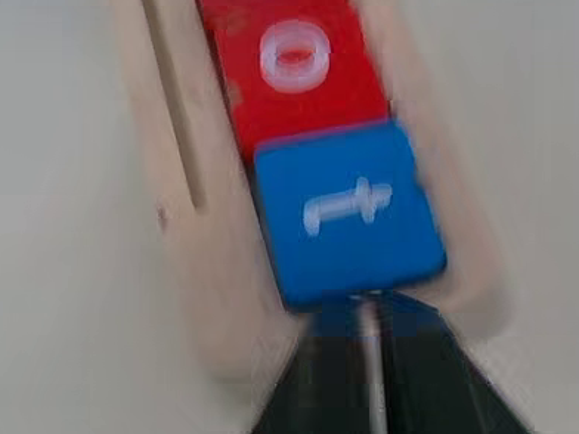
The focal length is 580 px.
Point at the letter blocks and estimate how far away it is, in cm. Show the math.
Position in the image: (316, 133)
Endpoints: (231, 116), (379, 74)
Apparent size = √((379 - 231)² + (116 - 74)²) = 154 px
True size ≈ 3.1 cm
Distance from the camera = focal length · true size / apparent size = 580 · 3.1 / 154 = 11.7 cm
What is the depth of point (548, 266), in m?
0.116
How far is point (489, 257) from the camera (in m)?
0.114
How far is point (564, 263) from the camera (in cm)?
11.7
